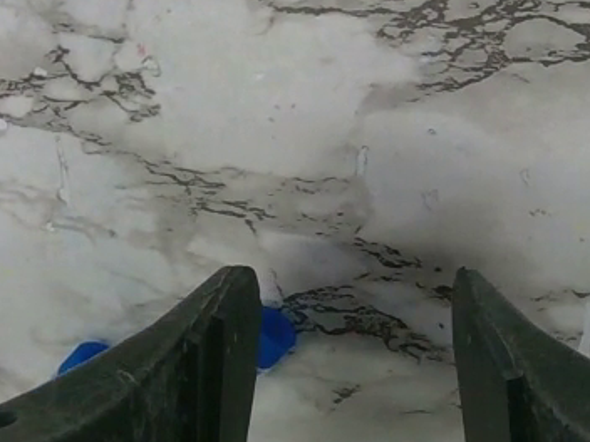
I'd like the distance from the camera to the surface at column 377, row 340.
Somewhere near 6.6 in.
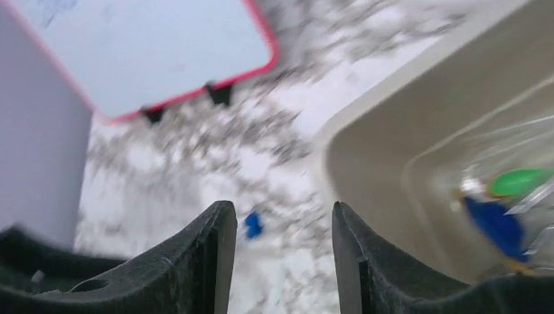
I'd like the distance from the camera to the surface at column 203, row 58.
Somewhere near 18.5 in.
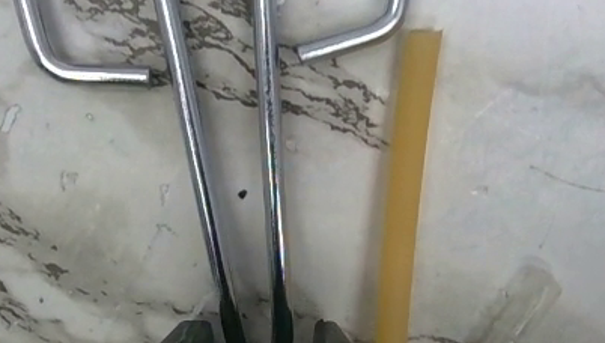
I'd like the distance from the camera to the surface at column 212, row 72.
Somewhere near 5.4 in.
